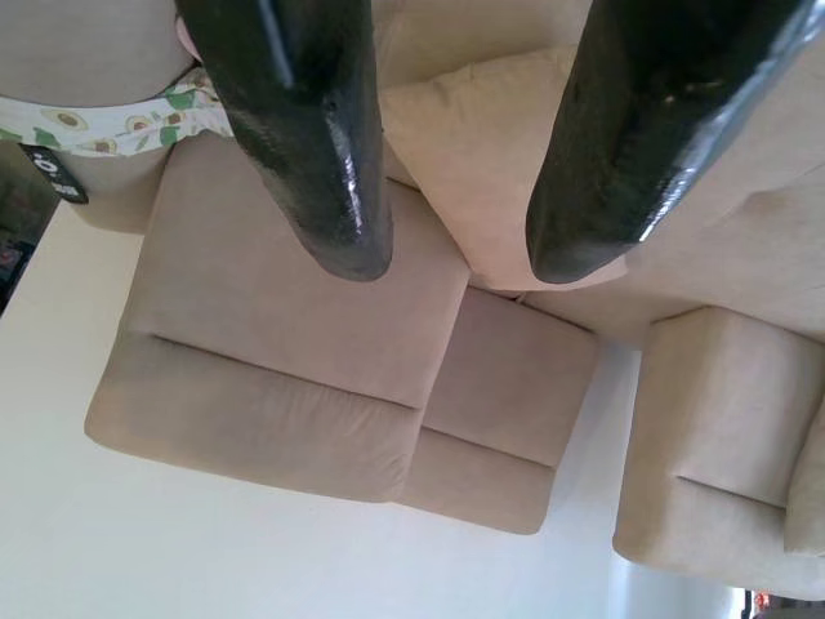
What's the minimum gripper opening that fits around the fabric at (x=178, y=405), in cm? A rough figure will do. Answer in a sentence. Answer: The fabric at (x=178, y=405) is approximately 20 centimetres in width.
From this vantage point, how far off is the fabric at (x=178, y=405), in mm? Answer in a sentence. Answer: From the viewpoint of this photo, the fabric at (x=178, y=405) is 913 millimetres away.
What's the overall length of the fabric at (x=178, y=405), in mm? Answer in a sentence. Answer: The object referred to as the fabric at (x=178, y=405) is roughly 572 millimetres long.
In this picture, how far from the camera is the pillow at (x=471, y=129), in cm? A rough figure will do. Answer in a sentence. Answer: In this image, the depth of the pillow at (x=471, y=129) is roughly 63 centimetres.
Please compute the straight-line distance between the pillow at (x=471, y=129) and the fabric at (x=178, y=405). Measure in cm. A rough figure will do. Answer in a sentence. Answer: The vector from the pillow at (x=471, y=129) to the fabric at (x=178, y=405) has a length of 68 centimetres.
